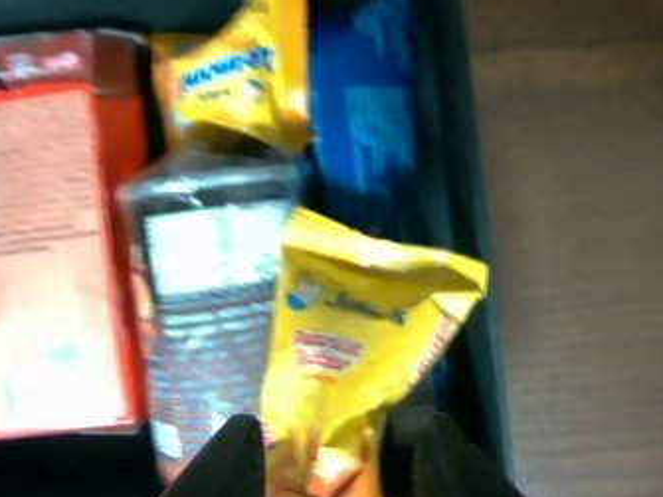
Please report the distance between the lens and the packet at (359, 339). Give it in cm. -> 18.3 centimeters
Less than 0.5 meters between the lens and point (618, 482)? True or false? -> True
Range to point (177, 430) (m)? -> 0.205 meters
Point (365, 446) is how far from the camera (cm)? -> 17.9 centimeters
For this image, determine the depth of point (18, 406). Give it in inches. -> 8.9 inches
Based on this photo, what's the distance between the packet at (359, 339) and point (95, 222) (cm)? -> 10.2 centimeters
